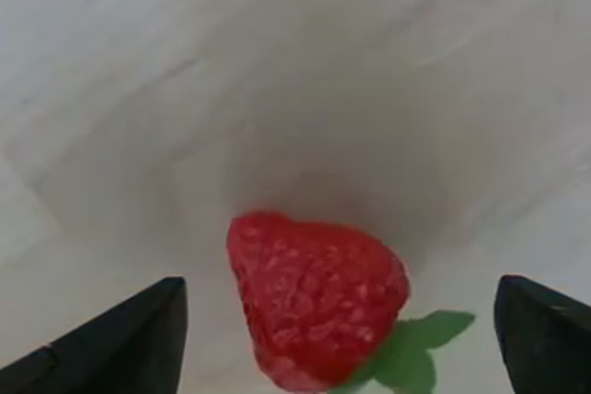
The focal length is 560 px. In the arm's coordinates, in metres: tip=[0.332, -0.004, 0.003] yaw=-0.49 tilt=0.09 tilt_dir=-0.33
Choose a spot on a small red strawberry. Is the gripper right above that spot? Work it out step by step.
Small red strawberry: pixel (313, 301)
Going straight down, the gripper lands at: (328, 299)
Offset right in the image ≈ -0.005 m
Offset up in the image ≈ 0.007 m
Image right, in the arm's axes = (cos(yaw), sin(yaw)) = (cos(-0.49), sin(-0.49)) = (0.882, -0.471)
Image up, in the arm's axes = (-sin(yaw), cos(yaw)) = (0.471, 0.882)
Move = offset right * image right + offset up * image up = -0.005 * (0.882, -0.471) + 0.007 * (0.471, 0.882) = (-0.001, 0.009) m
New position = tip + move = (0.332, -0.004) + (-0.001, 0.009) = (0.331, 0.005) m
Length of the move = sqrt((-0.001)^2 + 0.009^2) = 0.009 m
Lined up (within 0.02 m)? 0.009 < 0.02, so yes
